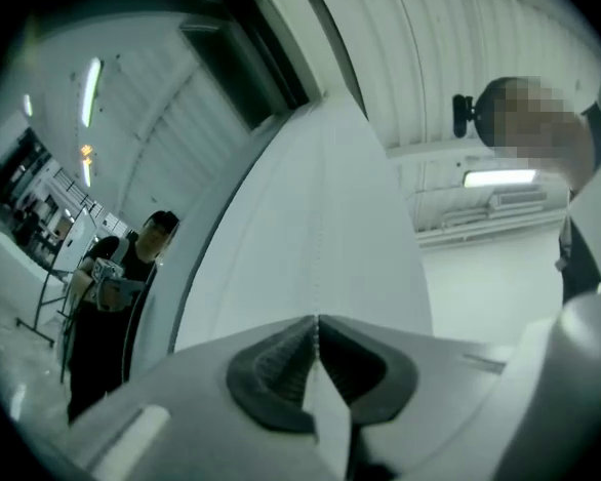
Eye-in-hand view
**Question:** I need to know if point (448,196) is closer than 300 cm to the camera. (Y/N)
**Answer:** Y.

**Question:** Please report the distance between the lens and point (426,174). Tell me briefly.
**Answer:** 135 cm, roughly.

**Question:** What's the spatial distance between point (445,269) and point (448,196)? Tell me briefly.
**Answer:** Straight line: 102 cm.

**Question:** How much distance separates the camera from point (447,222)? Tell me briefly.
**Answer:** 159 cm.

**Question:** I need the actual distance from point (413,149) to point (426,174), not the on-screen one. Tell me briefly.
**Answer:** Looks like 45 cm.

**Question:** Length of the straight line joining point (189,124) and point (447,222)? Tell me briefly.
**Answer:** About 341 cm.

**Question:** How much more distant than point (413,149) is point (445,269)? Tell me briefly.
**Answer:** Roughly 56 cm farther from the camera.

